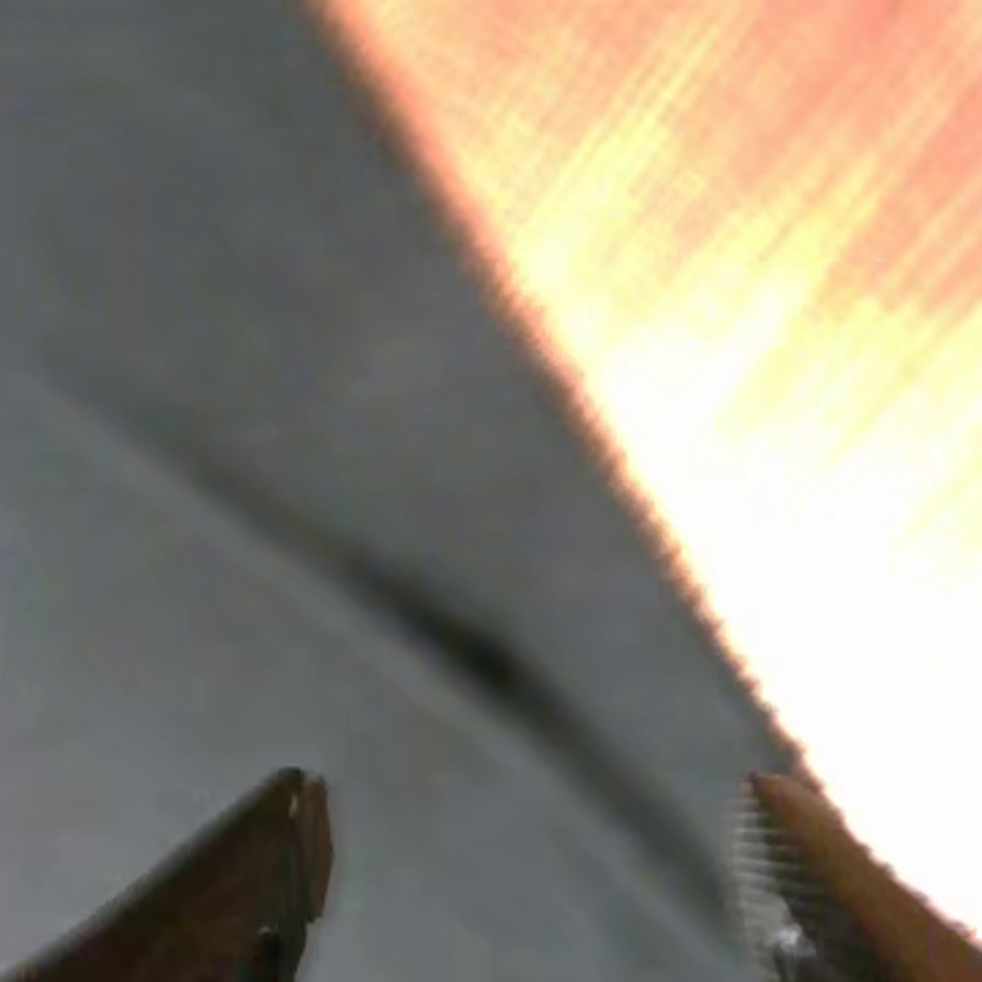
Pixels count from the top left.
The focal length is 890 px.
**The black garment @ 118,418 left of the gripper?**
yes

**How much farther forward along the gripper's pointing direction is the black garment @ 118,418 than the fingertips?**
122 mm

